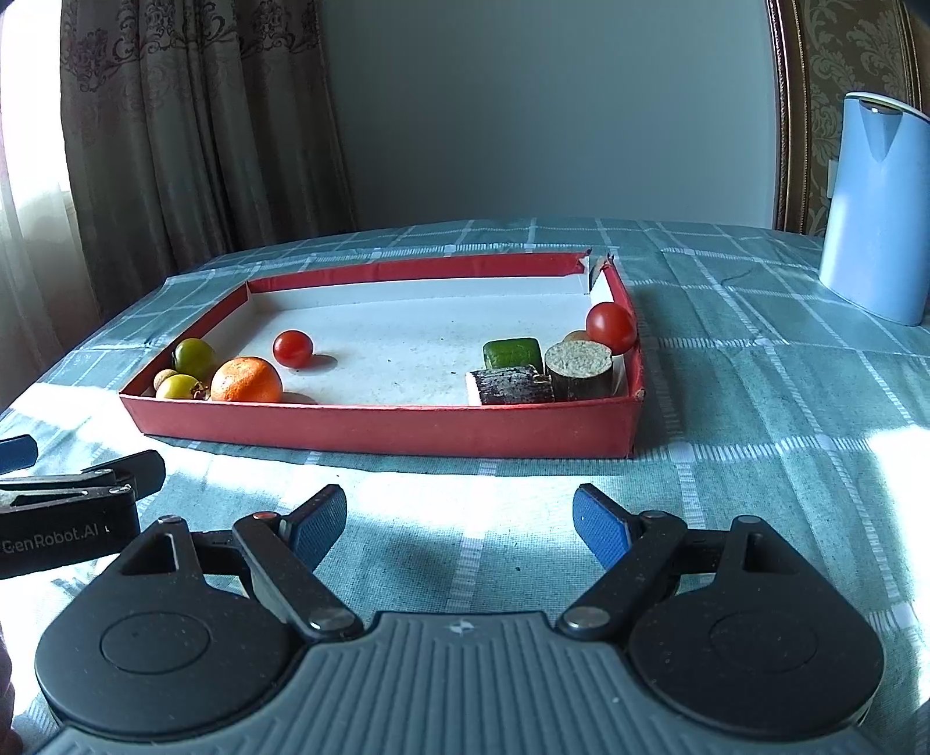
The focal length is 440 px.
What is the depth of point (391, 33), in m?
0.91
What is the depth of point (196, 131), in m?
0.72
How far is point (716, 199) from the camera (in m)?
0.84
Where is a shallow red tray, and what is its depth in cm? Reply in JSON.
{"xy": [384, 427], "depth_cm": 19.0}
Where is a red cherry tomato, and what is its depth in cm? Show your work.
Pixel: (292, 349)
Opposite edges: (290, 329), (295, 370)
Apparent span = √((295 - 290)² + (370 - 329)²) = 41 px
Real span ≈ 2.7 cm
Depth = focal length · real span / apparent span = 440 · 2.7 / 41 = 29.0 cm
